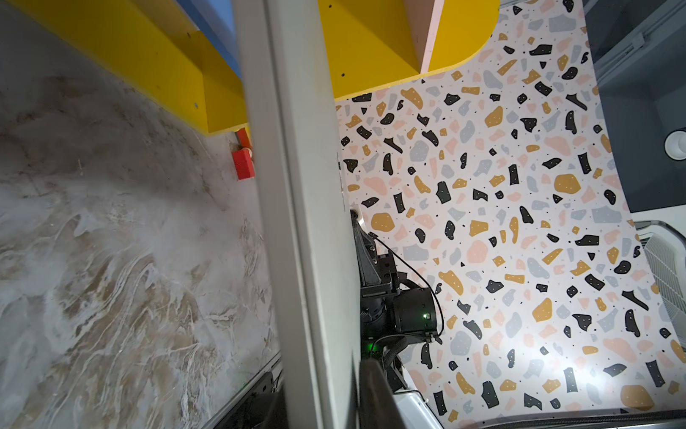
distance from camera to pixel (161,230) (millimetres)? 364
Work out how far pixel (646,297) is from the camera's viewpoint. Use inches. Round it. 27
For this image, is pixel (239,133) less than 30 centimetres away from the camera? no
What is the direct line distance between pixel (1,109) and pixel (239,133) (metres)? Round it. 0.42
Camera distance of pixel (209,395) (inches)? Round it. 16
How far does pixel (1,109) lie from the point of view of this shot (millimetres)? 221
